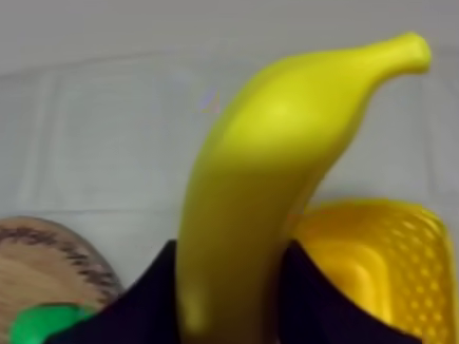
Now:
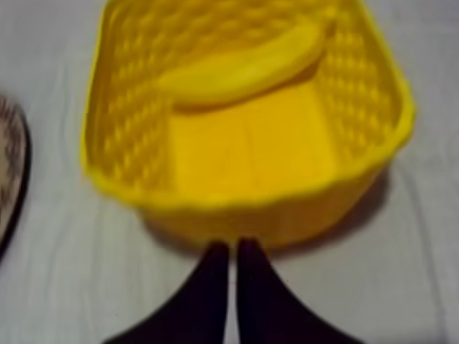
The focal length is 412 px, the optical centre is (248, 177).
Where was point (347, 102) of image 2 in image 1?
[419, 327]
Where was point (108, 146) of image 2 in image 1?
out of view
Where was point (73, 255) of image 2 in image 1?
out of view
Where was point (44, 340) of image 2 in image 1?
out of view
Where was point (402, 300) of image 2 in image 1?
out of view
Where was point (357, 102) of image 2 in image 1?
[427, 337]
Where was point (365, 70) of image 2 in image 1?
[441, 327]
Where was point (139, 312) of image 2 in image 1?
out of view
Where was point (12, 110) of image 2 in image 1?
[105, 276]
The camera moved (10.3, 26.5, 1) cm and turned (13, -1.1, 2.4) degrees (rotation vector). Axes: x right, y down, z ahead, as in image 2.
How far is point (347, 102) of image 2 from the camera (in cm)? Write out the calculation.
Same point in image 1: (419, 327)
Lens distortion: too large to triangulate
Depth ≈ 29.3 cm
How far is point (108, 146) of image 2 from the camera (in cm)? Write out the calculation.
Same point in image 1: out of view, so can't triangulate
Depth ≈ 23.3 cm
